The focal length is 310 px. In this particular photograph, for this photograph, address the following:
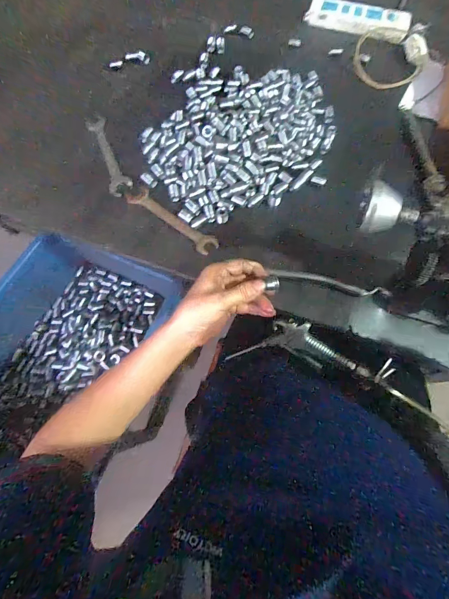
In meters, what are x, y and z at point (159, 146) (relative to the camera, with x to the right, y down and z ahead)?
(-0.111, -0.268, 0.514)

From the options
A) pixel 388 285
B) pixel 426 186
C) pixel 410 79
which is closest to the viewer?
pixel 388 285

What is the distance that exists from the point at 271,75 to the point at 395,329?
518 mm

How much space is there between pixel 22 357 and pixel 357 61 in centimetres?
91.2

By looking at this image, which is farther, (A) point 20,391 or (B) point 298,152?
(A) point 20,391

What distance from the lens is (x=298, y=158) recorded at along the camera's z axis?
49.9cm

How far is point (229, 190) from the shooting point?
1.590 ft

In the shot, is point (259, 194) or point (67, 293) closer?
point (259, 194)

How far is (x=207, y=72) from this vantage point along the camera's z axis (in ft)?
1.880

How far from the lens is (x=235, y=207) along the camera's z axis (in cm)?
48.3

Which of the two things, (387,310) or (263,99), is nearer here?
(387,310)

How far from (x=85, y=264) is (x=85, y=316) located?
0.129m

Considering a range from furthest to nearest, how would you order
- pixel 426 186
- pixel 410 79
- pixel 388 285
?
1. pixel 410 79
2. pixel 426 186
3. pixel 388 285

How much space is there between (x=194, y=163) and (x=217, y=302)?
25.8 centimetres

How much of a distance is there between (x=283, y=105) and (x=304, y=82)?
3.66 inches

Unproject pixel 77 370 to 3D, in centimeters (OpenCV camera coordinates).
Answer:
(-27.3, 12.7, 61.3)

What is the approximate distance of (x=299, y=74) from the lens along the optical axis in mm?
558

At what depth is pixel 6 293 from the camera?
0.592 m

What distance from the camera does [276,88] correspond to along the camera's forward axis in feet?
1.728

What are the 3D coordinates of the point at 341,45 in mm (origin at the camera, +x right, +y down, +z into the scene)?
(240, -522, 570)

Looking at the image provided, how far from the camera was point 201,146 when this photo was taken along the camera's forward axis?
47.4cm

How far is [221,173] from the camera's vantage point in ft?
1.556

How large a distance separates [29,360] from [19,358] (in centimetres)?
1.8
